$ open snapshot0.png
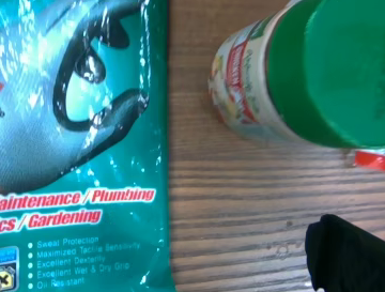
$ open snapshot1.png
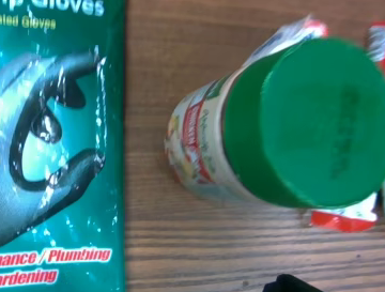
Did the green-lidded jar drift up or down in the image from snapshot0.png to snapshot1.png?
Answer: down
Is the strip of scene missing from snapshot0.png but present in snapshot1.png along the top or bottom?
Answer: top
